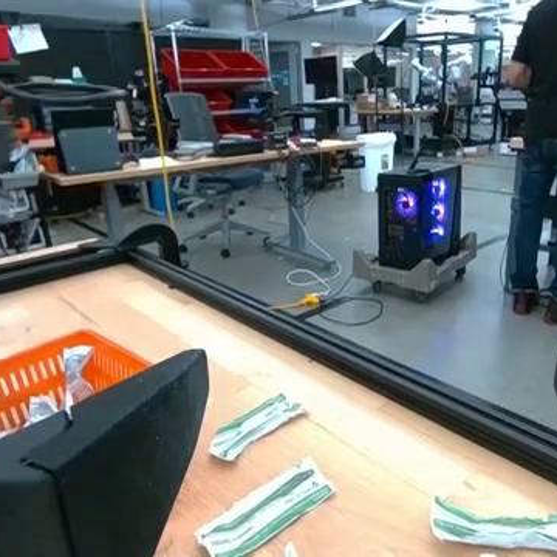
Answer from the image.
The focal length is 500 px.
What's the spacing between the jaw tips and the orange tray at (6,392)? 36.8 centimeters
